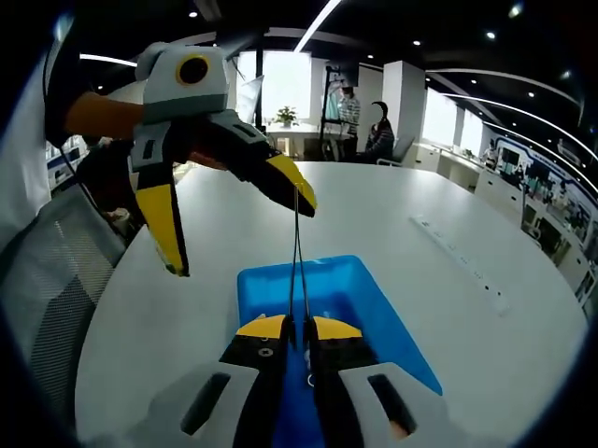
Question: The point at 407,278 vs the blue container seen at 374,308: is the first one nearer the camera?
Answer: no

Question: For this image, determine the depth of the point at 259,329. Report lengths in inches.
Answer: 3.4in

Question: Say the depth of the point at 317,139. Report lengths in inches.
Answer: 101.0in

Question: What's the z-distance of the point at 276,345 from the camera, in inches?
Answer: 2.9in

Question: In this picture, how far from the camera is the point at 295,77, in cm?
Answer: 306.5cm

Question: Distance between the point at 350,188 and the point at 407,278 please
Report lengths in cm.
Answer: 32.6cm

